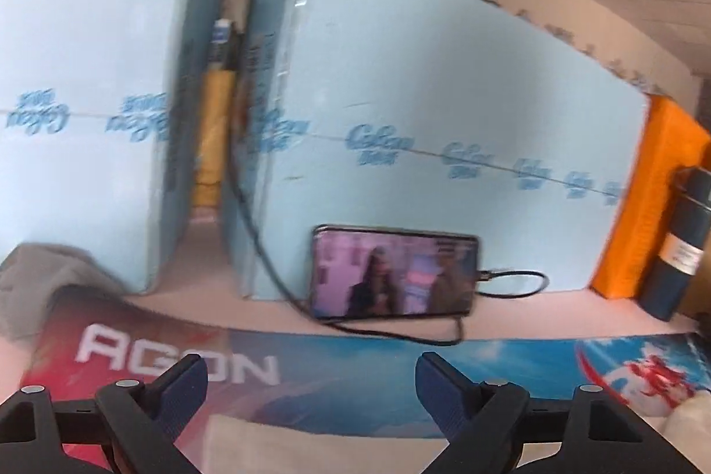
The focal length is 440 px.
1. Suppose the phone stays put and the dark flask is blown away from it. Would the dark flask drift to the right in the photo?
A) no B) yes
B
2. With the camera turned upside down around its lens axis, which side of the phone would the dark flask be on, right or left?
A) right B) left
B
